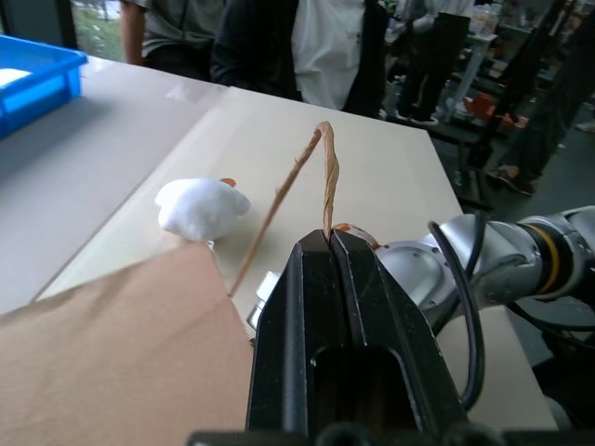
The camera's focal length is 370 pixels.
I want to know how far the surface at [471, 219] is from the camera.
About 25.1 cm
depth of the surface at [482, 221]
About 24.4 cm
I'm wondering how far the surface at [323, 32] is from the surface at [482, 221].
About 82.6 cm
